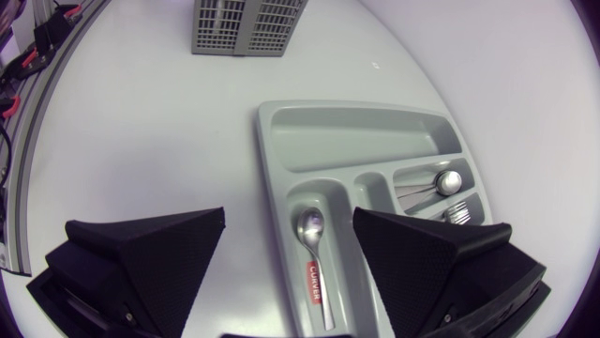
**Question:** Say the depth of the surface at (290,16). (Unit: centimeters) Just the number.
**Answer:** 23.7

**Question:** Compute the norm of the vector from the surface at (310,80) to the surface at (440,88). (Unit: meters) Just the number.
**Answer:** 0.481

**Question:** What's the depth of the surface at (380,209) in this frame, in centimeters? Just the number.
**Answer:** 20.9

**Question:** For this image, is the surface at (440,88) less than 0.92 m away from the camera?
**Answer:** yes

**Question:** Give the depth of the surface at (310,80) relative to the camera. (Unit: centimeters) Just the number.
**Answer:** 30.8

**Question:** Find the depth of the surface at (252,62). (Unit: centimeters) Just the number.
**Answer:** 28.5

